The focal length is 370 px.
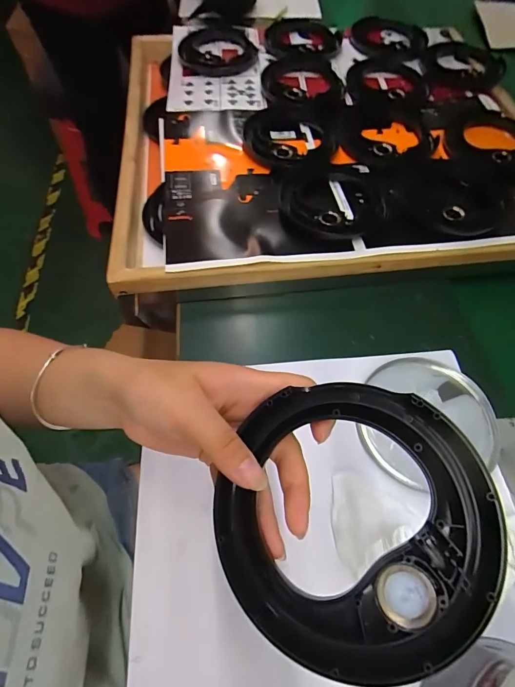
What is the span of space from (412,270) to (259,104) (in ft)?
1.215

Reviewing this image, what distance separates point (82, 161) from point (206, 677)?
1.918 meters

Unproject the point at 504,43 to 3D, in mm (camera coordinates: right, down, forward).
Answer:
(519, -630, 782)

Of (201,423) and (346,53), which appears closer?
(201,423)

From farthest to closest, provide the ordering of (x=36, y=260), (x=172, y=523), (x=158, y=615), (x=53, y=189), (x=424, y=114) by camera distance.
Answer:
(x=53, y=189) > (x=36, y=260) > (x=424, y=114) > (x=172, y=523) > (x=158, y=615)

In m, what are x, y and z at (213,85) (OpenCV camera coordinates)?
(-0.071, -0.421, 0.608)

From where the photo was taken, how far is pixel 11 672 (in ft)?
0.582

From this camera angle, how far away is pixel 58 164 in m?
1.653

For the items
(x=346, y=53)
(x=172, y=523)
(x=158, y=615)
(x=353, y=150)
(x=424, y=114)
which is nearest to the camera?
(x=158, y=615)

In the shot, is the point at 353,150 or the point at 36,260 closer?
the point at 353,150

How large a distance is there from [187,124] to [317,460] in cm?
51.1

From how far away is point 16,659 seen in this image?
7.09 inches

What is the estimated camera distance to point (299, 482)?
19.6cm

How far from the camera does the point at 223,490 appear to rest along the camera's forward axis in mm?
203

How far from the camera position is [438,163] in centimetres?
49.1

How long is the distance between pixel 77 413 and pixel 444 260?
0.408 m

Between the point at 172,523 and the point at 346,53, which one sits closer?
the point at 172,523

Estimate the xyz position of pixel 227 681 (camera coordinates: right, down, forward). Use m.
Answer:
(-0.020, 0.234, 0.258)

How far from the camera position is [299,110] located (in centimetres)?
55.2

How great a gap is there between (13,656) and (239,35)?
0.878 metres

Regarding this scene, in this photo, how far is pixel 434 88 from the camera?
58.3 centimetres

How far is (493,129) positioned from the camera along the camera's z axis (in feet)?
1.721

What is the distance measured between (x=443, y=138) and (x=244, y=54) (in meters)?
0.368
